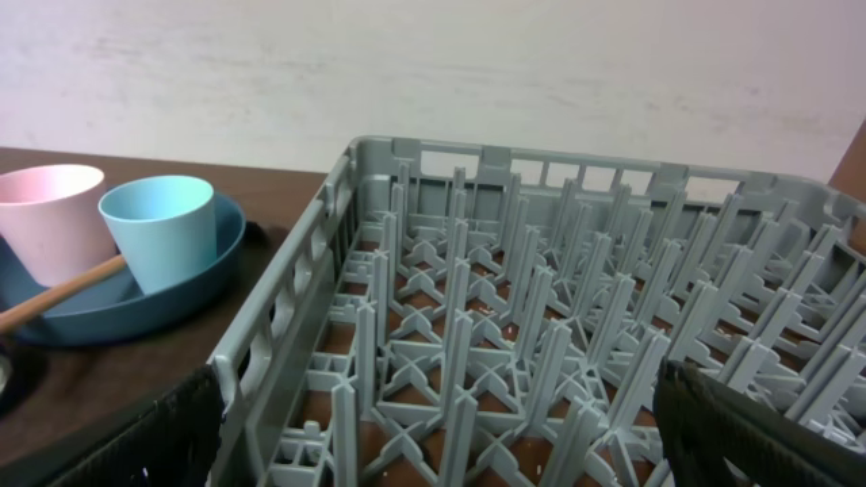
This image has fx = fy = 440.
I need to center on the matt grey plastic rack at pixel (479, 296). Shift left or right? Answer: right
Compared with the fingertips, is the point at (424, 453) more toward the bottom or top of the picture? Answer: bottom
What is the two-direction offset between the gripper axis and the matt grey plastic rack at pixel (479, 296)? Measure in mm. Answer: right 42, down 128
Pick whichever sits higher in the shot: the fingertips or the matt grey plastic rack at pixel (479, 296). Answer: the matt grey plastic rack at pixel (479, 296)
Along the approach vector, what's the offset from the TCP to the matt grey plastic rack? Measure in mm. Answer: 251
